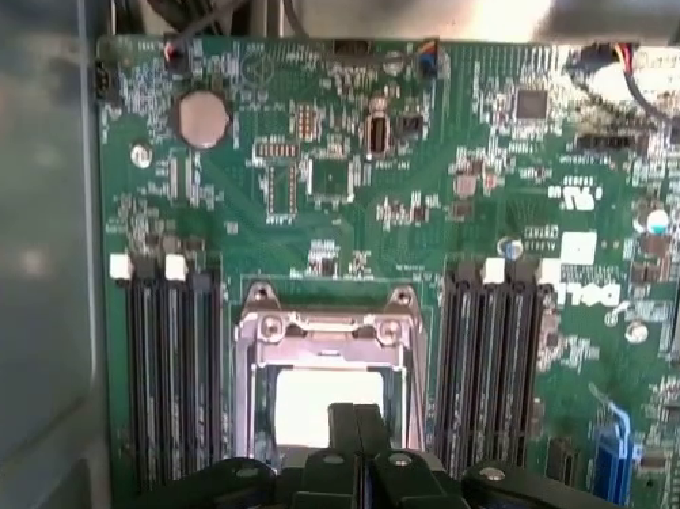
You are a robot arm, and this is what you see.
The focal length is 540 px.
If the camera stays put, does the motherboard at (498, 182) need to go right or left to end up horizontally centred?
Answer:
Left
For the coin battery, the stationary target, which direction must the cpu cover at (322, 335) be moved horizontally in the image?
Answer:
Left
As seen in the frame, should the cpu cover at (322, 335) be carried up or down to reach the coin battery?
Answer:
Up
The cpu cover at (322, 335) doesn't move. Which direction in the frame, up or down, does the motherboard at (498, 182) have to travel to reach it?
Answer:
Down
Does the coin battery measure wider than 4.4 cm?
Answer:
No
